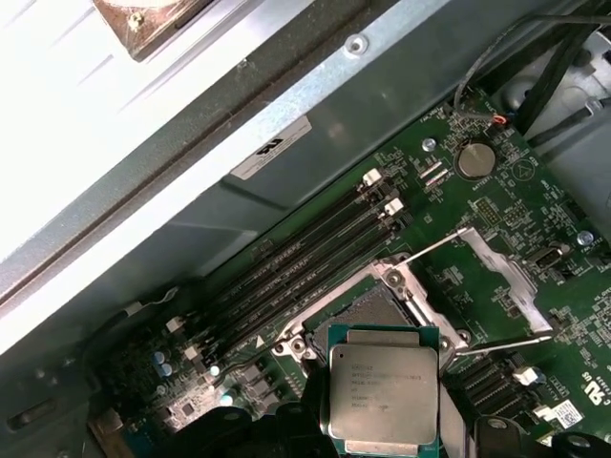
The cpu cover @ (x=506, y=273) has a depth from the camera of 16.5 centimetres.
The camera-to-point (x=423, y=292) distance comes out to 20.8 centimetres.
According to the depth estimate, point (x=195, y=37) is 26.8 centimetres from the camera.
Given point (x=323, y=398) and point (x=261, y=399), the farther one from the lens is point (x=261, y=399).
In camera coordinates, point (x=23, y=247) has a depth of 9.2 centimetres.
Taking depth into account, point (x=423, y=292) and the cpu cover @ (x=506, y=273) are 5.1 centimetres apart.
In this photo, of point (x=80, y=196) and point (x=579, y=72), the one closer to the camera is point (x=80, y=196).
